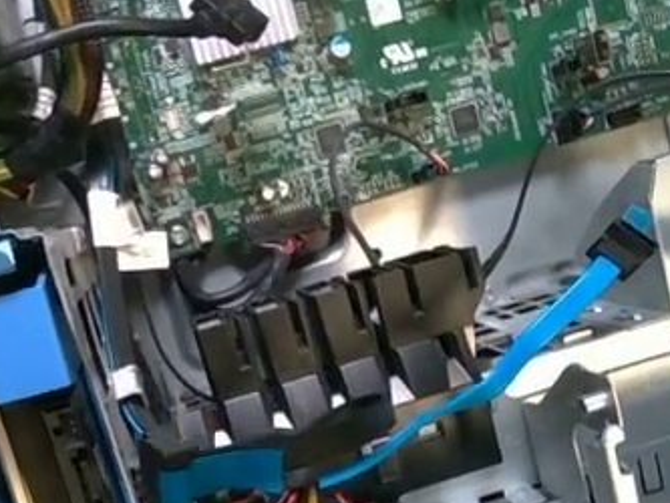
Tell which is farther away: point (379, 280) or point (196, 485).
Point (379, 280)
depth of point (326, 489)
24.2 cm
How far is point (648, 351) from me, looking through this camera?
29.1 cm
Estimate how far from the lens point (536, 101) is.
36.3 cm
